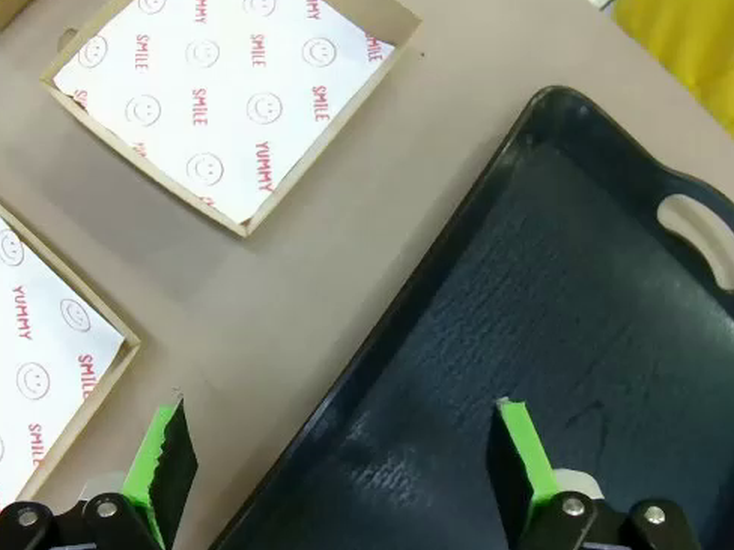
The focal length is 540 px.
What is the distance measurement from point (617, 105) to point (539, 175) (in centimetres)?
8.8

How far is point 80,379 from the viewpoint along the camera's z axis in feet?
0.747

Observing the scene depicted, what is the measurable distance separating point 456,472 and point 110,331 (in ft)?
0.576

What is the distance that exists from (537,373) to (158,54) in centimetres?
25.4

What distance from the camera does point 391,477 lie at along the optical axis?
0.798 ft

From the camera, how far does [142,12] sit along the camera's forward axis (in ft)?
0.821

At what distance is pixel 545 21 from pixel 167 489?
1.078 ft

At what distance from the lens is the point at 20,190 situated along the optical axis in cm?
23.3

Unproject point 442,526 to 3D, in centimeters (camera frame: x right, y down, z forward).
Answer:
(3.8, 12.2, 24.4)

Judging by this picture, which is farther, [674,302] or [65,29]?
[674,302]

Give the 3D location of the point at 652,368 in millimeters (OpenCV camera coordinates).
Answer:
(164, 54, 281)

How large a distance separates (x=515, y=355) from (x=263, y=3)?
228 mm

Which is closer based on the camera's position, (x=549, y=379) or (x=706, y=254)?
(x=549, y=379)

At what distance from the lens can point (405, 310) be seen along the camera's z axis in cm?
24.8

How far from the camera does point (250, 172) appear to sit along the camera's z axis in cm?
25.5

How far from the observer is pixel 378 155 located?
0.889 feet

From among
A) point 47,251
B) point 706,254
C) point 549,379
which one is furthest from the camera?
point 706,254

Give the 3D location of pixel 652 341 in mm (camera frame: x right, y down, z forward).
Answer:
(164, 38, 283)

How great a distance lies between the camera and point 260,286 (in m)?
0.251

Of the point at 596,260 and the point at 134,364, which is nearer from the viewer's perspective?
the point at 134,364

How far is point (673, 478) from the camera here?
275 millimetres

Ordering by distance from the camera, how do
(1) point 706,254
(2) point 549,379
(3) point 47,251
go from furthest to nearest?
1. (1) point 706,254
2. (2) point 549,379
3. (3) point 47,251

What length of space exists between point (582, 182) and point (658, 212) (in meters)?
0.055
